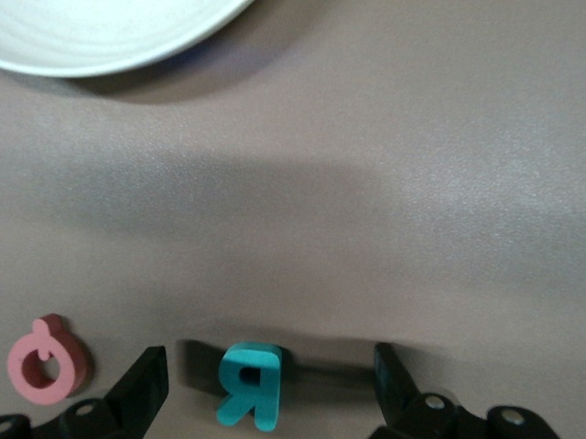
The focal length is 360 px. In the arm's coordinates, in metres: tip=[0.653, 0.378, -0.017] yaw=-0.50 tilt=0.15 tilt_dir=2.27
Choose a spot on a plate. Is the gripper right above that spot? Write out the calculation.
Plate: pixel (61, 38)
Spot straight below the gripper: (271, 349)
Gap right in the picture: about -0.080 m
Gap up in the picture: about 0.136 m
Picture right, in the arm's axes = (cos(yaw), sin(yaw)) = (cos(-0.50), sin(-0.50)) = (0.878, -0.479)
Picture up, in the arm's axes = (-sin(yaw), cos(yaw)) = (0.479, 0.878)
Move = gap right * picture right + gap up * picture up = -0.080 * (0.878, -0.479) + 0.136 * (0.479, 0.878) = (-0.005, 0.158) m
Goal = tip + move = (0.653, 0.378) + (-0.005, 0.158) = (0.648, 0.536) m
Distance to move = sqrt((-0.005)^2 + 0.158^2) = 0.158 m
Lined up (within 0.02 m)? 0.158 >= 0.02, so no
